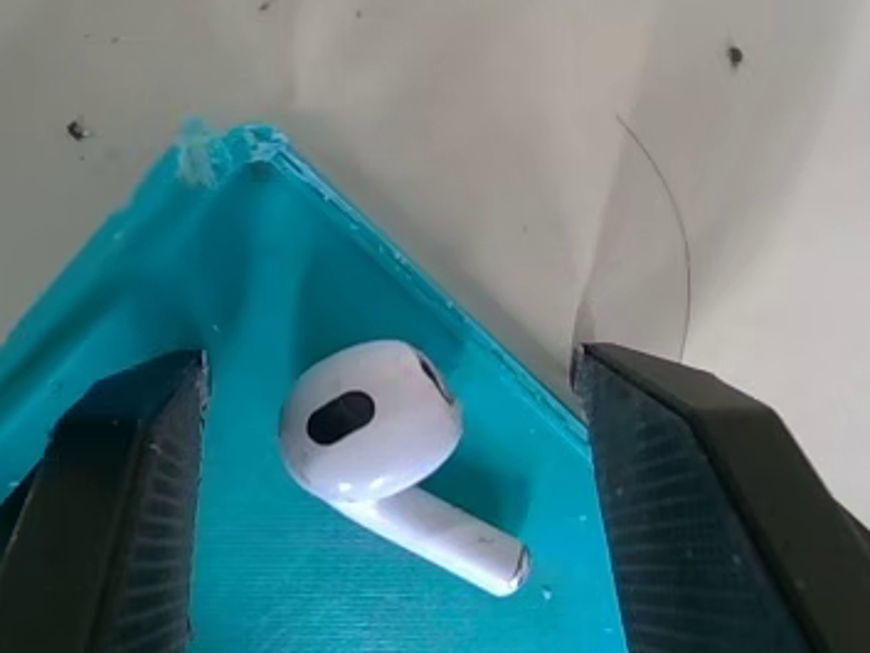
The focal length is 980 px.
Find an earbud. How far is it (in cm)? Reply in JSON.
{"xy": [373, 422], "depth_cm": 9.3}
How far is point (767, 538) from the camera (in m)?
0.065
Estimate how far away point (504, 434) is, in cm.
10.7
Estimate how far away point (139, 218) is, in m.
0.099
